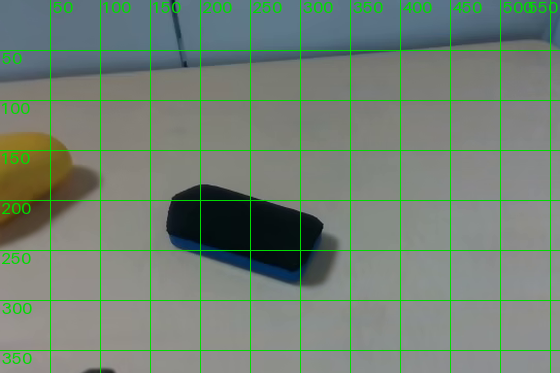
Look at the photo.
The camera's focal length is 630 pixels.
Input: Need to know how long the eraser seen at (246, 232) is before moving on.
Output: about 11.9 centimeters
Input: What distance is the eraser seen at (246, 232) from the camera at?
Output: about 47.4 centimeters
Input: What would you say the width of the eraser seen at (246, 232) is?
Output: about 5.8 centimeters
